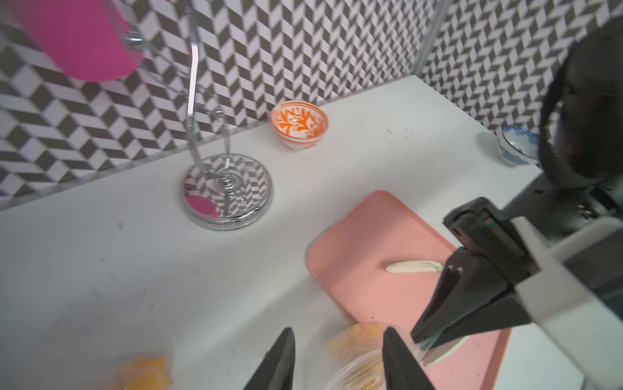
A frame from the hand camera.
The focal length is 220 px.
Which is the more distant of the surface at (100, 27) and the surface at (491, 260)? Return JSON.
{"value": "surface at (100, 27)"}

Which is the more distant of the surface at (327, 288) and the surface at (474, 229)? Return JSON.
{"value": "surface at (327, 288)"}

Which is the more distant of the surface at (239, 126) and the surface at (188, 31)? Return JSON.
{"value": "surface at (239, 126)"}

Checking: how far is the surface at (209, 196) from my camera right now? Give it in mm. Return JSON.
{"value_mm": 364}

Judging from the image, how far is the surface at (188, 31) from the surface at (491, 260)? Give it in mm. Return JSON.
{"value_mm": 481}

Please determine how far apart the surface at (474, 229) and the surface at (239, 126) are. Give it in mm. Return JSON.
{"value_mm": 498}

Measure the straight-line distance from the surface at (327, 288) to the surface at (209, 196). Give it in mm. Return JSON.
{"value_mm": 241}

